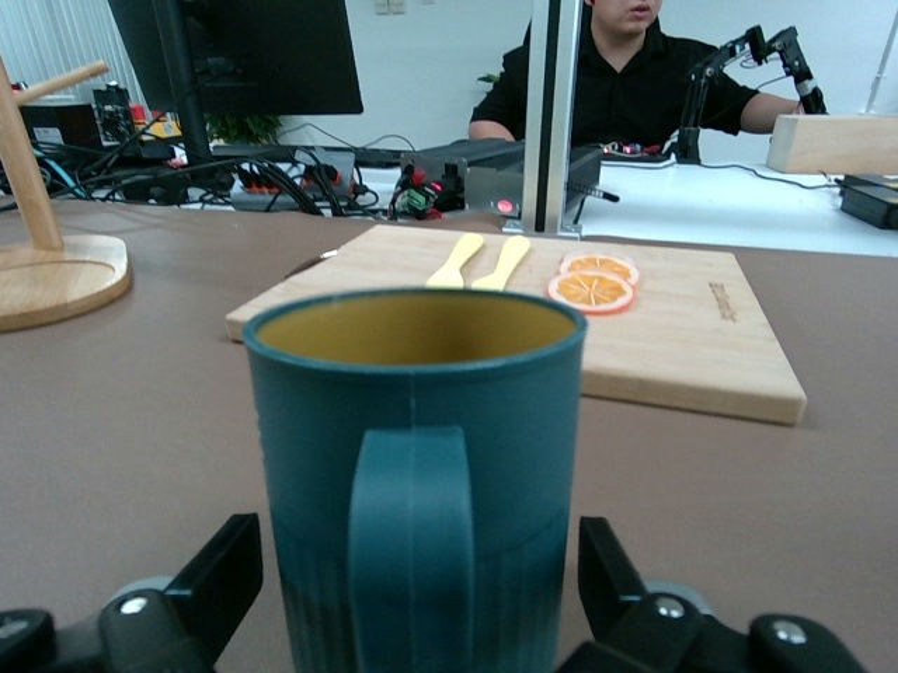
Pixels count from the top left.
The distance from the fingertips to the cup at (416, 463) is 8 centimetres.
